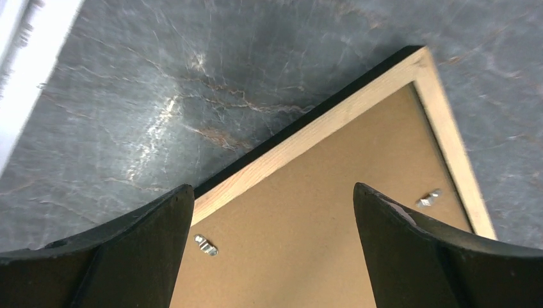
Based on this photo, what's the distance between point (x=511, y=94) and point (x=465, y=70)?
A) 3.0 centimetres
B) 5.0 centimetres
B
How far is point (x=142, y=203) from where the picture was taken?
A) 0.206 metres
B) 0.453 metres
A
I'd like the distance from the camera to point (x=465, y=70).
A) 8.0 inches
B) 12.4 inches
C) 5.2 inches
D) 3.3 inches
A
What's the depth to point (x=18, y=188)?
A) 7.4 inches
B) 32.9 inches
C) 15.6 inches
A
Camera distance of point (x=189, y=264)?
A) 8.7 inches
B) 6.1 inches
A
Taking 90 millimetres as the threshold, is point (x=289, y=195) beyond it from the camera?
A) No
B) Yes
B
